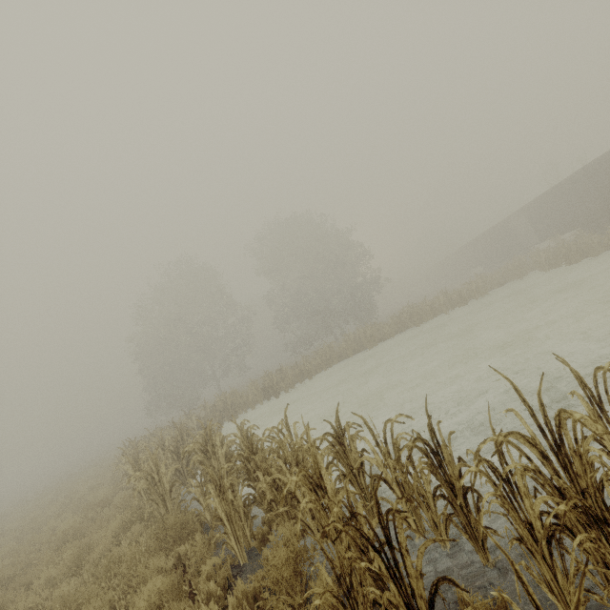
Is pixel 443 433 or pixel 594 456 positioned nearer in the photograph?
pixel 594 456

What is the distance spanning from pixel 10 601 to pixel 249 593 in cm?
606

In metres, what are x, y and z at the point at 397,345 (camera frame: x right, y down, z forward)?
(6.68, 2.91, 21.92)

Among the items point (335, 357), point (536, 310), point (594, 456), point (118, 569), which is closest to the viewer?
point (594, 456)

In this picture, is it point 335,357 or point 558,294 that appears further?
point 335,357

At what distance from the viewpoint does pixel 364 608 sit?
2.31 m

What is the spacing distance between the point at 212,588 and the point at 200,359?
33.3 meters

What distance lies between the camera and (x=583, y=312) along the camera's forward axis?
11016 millimetres

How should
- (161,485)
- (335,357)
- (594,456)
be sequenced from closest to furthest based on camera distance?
1. (594,456)
2. (161,485)
3. (335,357)

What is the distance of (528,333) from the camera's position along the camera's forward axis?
11531 millimetres

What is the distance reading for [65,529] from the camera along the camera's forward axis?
9492mm

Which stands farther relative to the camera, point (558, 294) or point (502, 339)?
point (558, 294)

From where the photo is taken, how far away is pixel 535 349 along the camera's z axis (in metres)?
9.43

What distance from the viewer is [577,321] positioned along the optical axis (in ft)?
33.8

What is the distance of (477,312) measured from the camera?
68.9 feet

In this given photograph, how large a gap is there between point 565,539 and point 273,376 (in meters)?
19.3

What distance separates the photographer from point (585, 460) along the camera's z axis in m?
2.03

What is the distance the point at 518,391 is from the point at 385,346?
21311 mm
